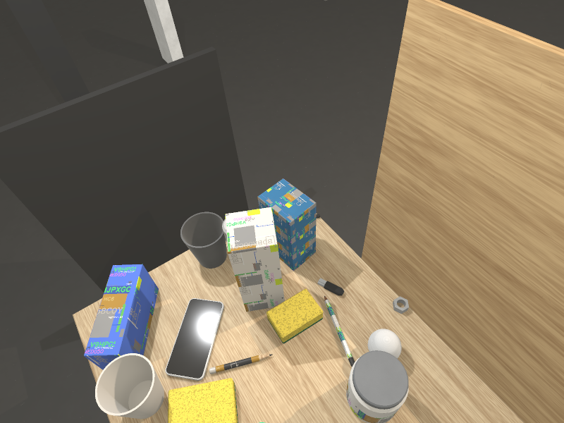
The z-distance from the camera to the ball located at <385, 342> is 63.2 centimeters.
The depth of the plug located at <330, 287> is 74.9 centimeters.
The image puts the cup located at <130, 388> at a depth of 65.2 centimeters.
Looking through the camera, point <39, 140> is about 84.0 centimeters away.
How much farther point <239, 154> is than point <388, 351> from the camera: 139.4 centimeters.
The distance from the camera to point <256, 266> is 62.0 centimeters.
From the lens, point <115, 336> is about 62.3 centimeters away.
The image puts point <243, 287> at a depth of 66.7 centimeters.
